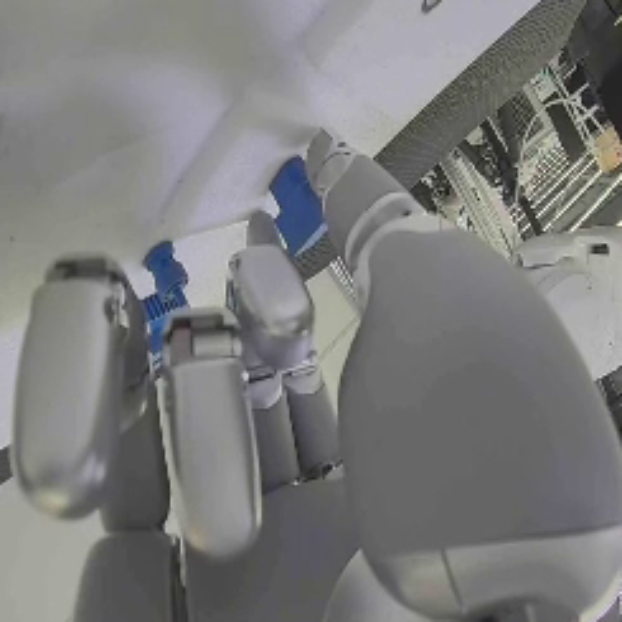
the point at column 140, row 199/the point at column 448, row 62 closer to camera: point at column 140, row 199
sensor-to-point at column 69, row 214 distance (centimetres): 7.8
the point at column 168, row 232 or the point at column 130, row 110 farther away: point at column 168, row 232
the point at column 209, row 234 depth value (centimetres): 15.3
